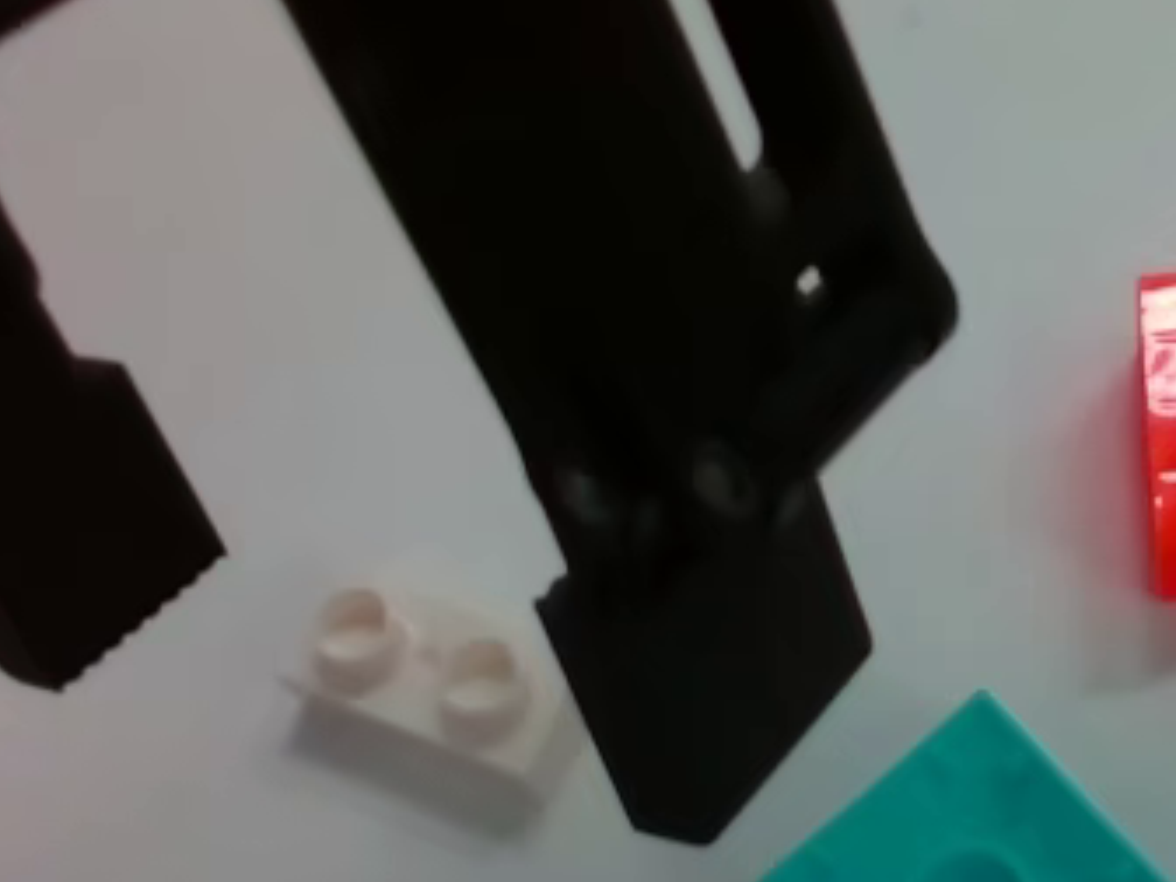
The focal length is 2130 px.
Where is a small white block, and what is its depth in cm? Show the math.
Pixel: (439, 670)
Edge pixels: (408, 733), (460, 603)
Apparent size = √((460 - 408)² + (733 - 603)²) = 140 px
Actual size ≈ 1.6 cm
Depth = focal length × actual size / apparent size = 2130 × 1.6 / 140 = 24.3 cm
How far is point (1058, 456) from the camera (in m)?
0.239
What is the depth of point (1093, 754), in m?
0.227
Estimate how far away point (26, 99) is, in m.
0.274
